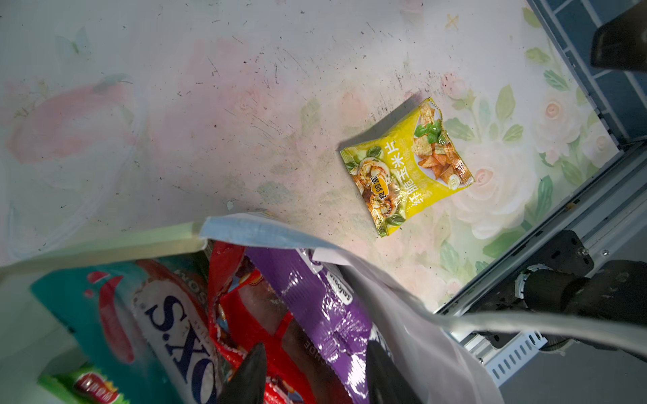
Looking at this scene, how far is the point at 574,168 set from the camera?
1.158 feet

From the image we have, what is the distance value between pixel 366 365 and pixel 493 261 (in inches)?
14.28

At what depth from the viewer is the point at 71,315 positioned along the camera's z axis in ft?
0.264

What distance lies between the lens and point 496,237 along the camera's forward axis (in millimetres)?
348

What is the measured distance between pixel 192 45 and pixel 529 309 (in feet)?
1.954

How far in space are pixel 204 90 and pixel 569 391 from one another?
2.279 feet

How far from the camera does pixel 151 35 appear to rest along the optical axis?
1.004 ft

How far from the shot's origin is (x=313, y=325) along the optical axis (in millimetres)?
117

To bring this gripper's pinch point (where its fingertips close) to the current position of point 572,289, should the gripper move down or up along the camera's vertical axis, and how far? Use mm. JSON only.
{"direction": "down", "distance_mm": 34}

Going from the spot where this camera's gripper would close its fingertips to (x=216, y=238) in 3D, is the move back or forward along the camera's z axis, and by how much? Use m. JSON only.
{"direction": "back", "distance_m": 0.021}

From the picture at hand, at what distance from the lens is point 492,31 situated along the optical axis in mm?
335

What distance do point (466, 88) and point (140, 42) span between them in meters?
0.463

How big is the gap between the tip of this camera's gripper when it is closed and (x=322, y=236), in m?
0.231

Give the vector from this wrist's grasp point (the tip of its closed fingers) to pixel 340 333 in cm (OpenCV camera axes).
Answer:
(1.3, 0.7, 2.5)

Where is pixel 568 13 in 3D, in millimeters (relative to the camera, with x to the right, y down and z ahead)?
(398, -301, 359)

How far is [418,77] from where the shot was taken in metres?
0.328

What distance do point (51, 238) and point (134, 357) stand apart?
0.355 m

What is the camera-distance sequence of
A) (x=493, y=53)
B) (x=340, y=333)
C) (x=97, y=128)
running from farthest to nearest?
(x=493, y=53) > (x=97, y=128) > (x=340, y=333)

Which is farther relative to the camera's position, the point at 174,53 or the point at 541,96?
the point at 541,96

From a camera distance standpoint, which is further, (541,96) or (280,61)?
(541,96)

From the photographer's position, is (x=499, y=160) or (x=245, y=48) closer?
(x=245, y=48)

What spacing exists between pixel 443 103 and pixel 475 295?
0.898 feet

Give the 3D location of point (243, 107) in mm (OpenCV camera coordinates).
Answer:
(-101, -141, 314)

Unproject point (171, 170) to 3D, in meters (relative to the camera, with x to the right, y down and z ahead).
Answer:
(-0.199, -0.059, 0.311)

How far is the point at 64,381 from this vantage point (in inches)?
4.52

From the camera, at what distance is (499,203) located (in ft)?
1.134

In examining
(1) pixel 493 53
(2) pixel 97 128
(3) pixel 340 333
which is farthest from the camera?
(1) pixel 493 53
